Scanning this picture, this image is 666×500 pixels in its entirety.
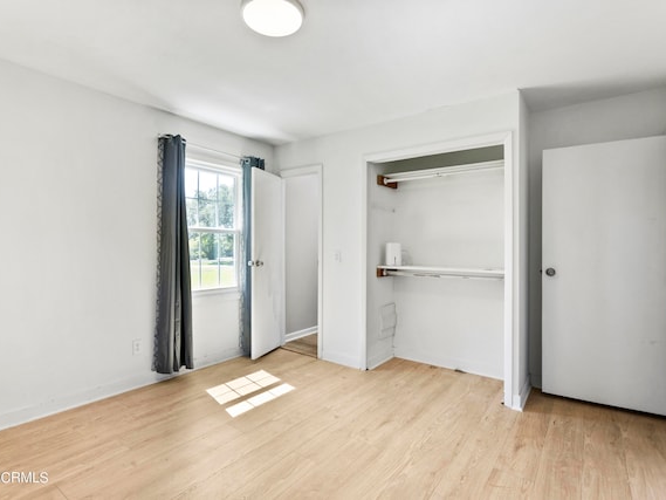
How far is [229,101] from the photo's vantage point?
303 cm

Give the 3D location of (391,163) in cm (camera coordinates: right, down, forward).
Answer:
(65, -96, 418)

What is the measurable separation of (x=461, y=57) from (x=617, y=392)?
2671 millimetres

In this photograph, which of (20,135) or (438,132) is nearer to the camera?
(20,135)

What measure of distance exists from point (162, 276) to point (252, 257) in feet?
3.16

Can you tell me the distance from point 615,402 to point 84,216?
167 inches

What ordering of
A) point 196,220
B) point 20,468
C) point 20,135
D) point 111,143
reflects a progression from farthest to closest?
point 196,220
point 111,143
point 20,135
point 20,468

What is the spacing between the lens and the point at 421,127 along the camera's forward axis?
338 cm

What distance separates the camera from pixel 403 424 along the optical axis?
8.48 feet

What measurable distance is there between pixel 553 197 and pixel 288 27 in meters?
2.42

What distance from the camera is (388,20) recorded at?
6.43 feet

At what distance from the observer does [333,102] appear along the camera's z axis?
122 inches

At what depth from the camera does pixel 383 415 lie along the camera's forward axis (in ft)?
8.94

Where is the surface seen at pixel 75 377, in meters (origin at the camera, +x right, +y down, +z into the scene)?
(-1.93, 0.96, 2.72)

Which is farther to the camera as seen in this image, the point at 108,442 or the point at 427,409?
the point at 427,409

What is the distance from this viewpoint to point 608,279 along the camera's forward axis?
290cm

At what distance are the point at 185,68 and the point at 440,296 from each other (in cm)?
304

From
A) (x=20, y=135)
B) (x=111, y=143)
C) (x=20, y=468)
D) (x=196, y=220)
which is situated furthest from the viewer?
(x=196, y=220)

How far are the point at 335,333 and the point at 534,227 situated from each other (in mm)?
2145

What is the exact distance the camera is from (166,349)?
10.5ft

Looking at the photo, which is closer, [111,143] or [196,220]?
[111,143]

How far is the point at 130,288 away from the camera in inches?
121

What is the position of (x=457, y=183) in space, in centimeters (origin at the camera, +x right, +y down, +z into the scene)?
(122, -66, 374)
